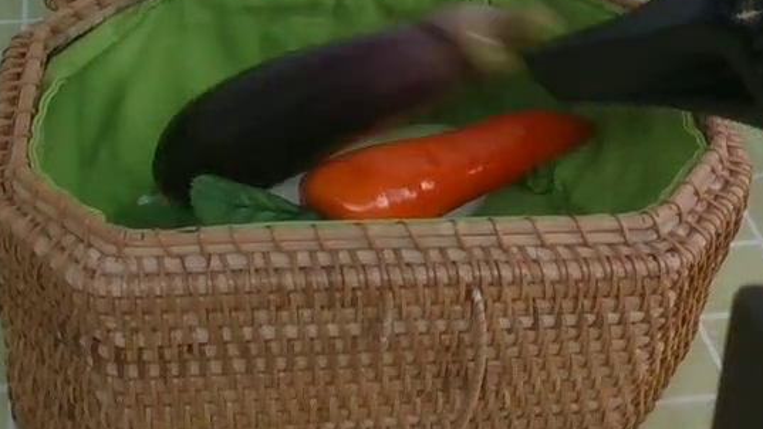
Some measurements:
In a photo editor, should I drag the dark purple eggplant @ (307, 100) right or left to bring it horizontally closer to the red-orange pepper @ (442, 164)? right
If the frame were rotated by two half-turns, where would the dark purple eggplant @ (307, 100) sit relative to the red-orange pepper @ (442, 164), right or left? left
